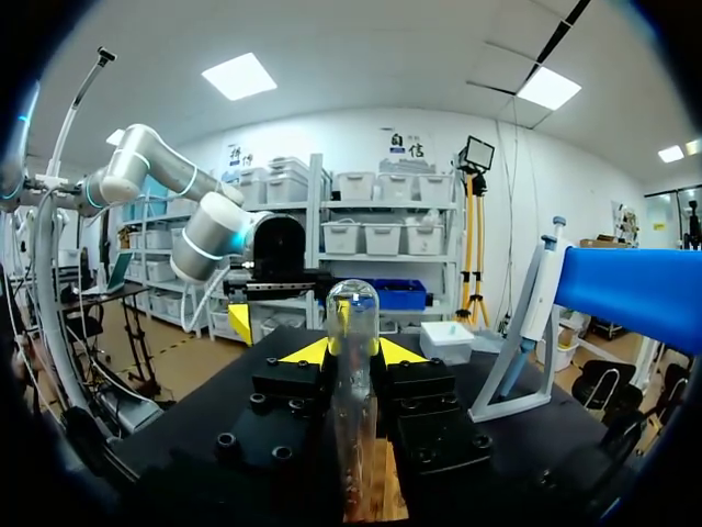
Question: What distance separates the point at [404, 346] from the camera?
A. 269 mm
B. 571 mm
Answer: B

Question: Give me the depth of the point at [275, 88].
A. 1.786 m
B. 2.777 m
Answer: A

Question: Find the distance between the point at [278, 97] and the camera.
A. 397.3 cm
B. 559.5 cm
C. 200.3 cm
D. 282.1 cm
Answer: C

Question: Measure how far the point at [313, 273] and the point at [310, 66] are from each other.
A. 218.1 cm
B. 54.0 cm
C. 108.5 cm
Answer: A

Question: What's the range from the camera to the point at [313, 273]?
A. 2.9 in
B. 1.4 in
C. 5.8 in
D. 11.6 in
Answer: D

